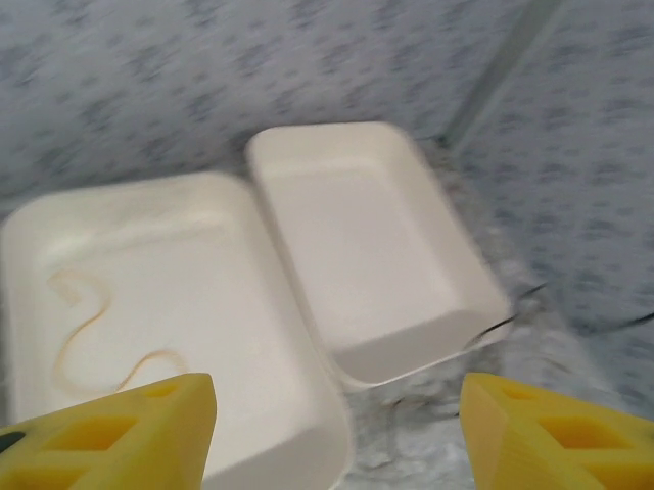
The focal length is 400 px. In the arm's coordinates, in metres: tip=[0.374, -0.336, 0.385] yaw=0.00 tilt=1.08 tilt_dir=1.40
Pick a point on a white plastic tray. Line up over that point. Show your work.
White plastic tray: pixel (169, 259)
Where the gripper would land: (228, 489)
Offset right in the image ≈ -0.105 m
Offset up in the image ≈ 0.238 m
Image right, in the arm's axes = (cos(yaw), sin(yaw)) = (cos(0.00), sin(0.00)) = (1.000, 0.000)
Image up, in the arm's axes = (-sin(yaw), cos(yaw)) = (0.000, 1.000)
Move = offset right · image right + offset up · image up = -0.105 · (1.000, 0.000) + 0.238 · (0.000, 1.000) = (-0.105, 0.238) m
New position = tip + move = (0.374, -0.336) + (-0.105, 0.238) = (0.269, -0.098) m
Length of the move = √((-0.105)² + 0.238²) = 0.260 m
Already lined up (within 0.02 m)? 0.260 ≥ 0.02, so no
